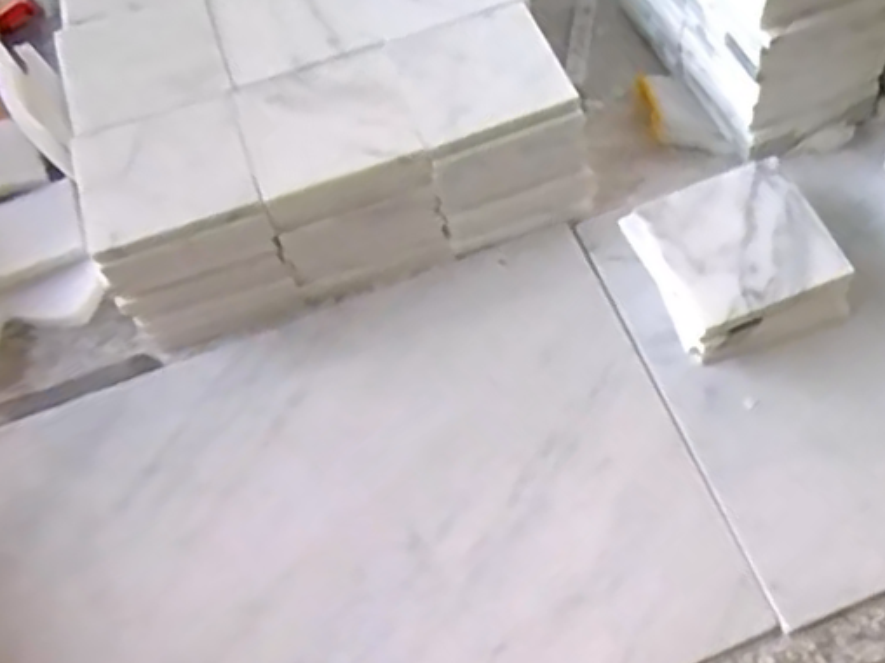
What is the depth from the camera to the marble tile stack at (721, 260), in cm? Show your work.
Opposite edges: (661, 298), (829, 231)
Real size across the line of sight ≈ 11.5 cm
Size in the image = √((829 − 661)² + (298 − 231)²) = 181 px
Focal length ≈ 1040 px
Depth = focal length × real size / size in the image = 1040 × 11.5 / 181 = 66.1 cm
